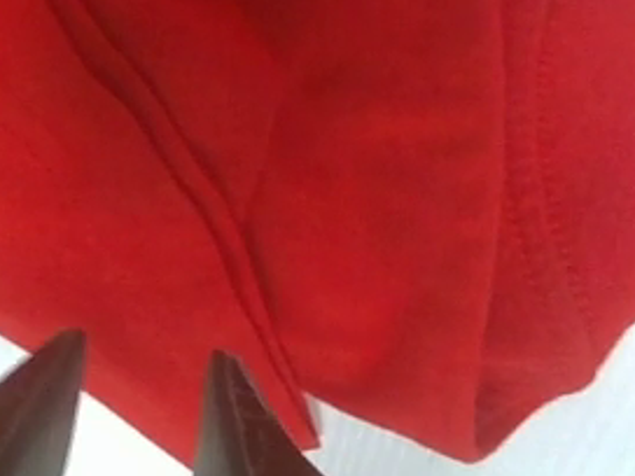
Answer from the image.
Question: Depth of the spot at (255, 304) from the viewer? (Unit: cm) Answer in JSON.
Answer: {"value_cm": 18.0}

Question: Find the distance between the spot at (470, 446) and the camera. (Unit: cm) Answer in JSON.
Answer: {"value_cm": 19.9}

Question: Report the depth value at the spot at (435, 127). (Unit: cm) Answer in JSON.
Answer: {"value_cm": 16.0}

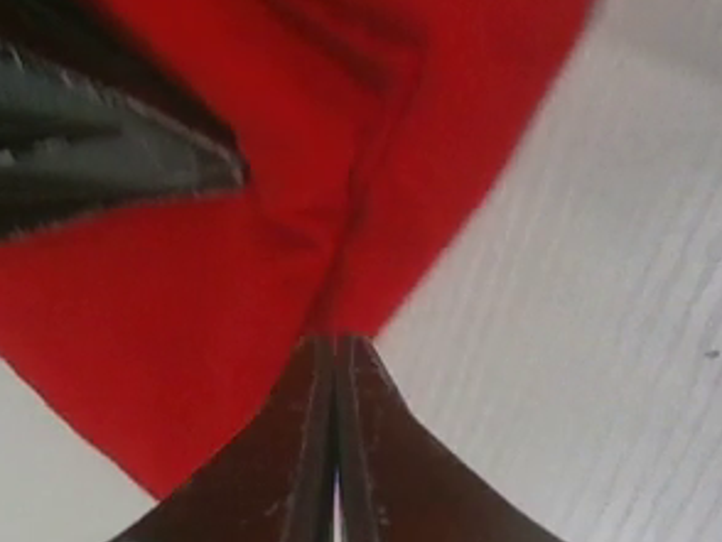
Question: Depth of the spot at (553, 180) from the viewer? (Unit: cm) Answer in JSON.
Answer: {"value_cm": 22.1}

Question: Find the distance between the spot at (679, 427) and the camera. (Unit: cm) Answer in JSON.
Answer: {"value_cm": 22.5}

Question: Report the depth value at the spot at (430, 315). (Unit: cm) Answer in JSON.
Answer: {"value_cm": 25.4}

